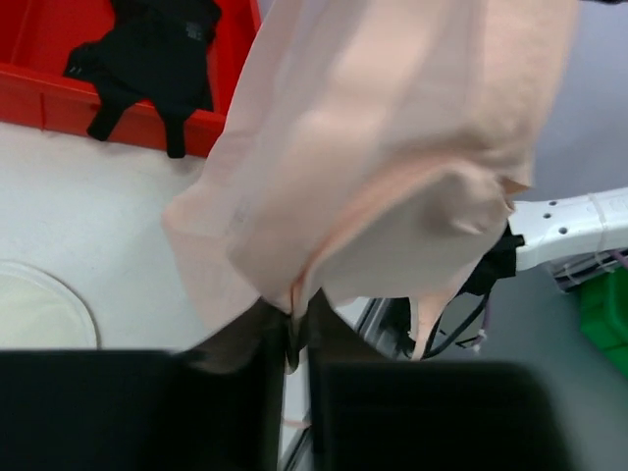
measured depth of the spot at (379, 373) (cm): 3.3
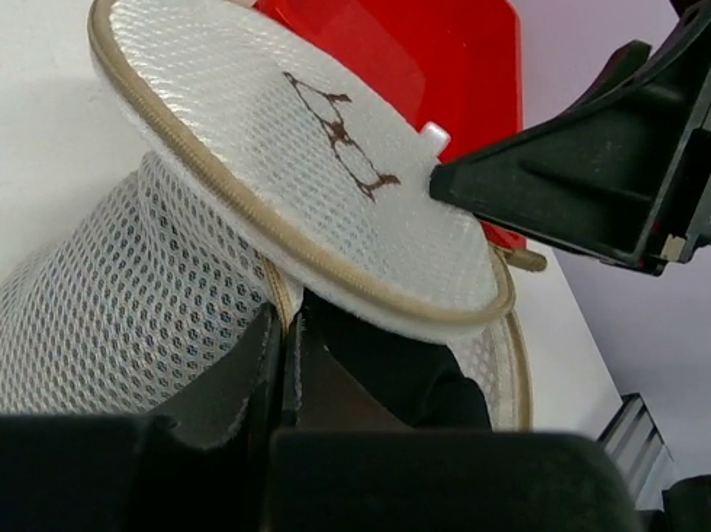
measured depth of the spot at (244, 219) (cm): 11.3
